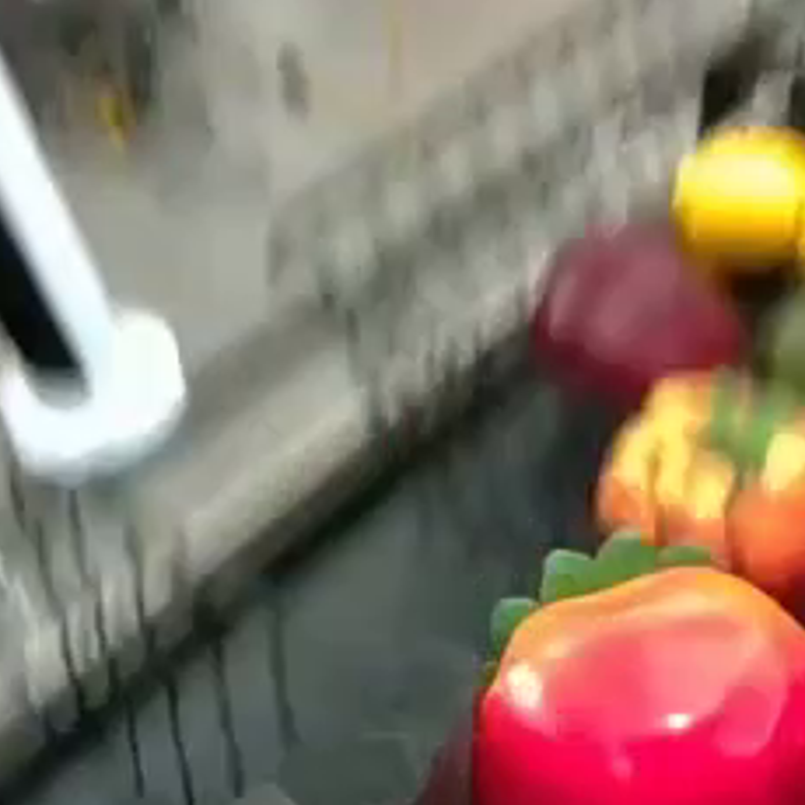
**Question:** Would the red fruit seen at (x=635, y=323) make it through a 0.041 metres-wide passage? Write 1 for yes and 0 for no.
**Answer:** 0

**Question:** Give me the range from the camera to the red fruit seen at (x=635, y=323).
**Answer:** About 43 centimetres from the camera.

